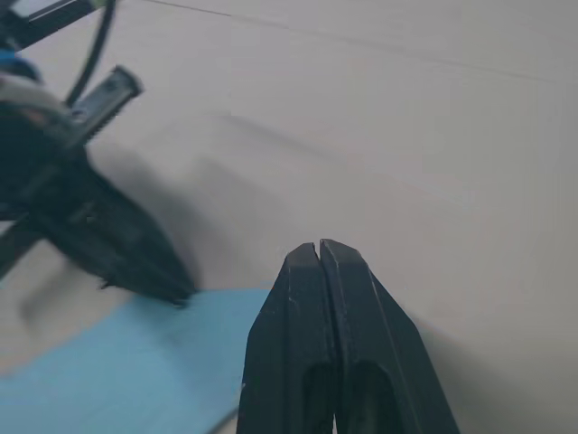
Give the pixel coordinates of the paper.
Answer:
[135,362]

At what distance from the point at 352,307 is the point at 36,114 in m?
0.151

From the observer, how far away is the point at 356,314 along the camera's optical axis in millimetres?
65

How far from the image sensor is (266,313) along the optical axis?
69 millimetres

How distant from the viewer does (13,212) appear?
14.3 centimetres

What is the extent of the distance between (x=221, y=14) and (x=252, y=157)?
22.9 cm

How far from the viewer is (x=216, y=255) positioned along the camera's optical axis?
153 mm

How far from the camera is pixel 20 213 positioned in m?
0.143

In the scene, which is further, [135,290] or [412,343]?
[135,290]

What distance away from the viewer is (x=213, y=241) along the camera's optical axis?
158mm

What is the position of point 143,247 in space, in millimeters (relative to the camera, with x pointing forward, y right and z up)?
(139, -57, -13)

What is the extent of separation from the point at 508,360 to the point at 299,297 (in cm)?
7.1

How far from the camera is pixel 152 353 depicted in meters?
0.132

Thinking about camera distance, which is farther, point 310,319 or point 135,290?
point 135,290

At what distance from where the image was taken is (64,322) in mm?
153

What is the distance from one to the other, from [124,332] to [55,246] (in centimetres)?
4.7

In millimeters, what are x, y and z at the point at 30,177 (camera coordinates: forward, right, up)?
(138, -102, 15)
